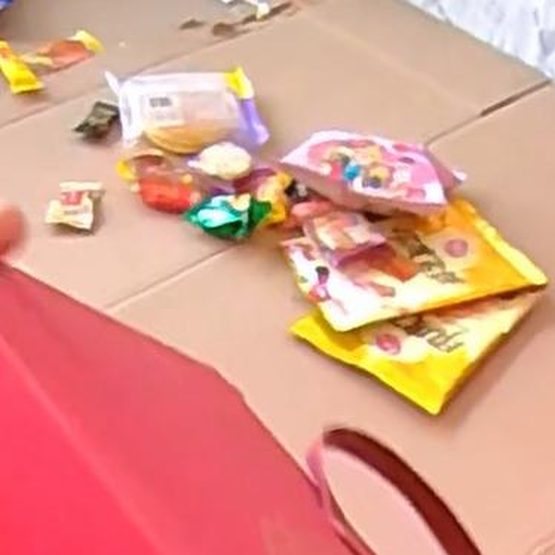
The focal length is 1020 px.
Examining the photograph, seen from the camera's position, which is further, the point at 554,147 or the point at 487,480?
the point at 554,147

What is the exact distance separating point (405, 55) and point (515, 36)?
0.104 meters

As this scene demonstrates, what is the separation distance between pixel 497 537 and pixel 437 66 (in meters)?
0.493

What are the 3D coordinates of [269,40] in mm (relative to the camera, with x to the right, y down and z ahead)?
(-7, -222, 947)

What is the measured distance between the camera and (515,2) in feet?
3.100

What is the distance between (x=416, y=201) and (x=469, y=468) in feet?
0.632

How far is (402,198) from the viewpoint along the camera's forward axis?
717 mm

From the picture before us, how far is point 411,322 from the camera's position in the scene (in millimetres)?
669

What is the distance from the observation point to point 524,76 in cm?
93.3

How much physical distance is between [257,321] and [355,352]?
0.215 feet

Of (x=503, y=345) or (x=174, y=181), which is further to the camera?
(x=174, y=181)

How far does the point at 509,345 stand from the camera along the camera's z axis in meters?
0.670

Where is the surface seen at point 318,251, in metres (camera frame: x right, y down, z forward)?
(0.028, -0.018, 0.705)

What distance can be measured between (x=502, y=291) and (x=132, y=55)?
408mm

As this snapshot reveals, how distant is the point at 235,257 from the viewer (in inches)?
28.20

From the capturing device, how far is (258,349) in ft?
2.110

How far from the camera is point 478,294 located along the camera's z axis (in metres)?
0.690

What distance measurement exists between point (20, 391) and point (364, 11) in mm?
921

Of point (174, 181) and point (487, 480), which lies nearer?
point (487, 480)

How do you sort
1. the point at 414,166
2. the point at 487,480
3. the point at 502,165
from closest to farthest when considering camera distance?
the point at 487,480, the point at 414,166, the point at 502,165

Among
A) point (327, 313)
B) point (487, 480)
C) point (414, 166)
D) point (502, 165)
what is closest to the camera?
point (487, 480)

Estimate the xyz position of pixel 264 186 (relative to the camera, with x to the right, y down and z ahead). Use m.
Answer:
(-0.009, -0.067, 0.747)

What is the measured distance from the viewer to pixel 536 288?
2.317 feet
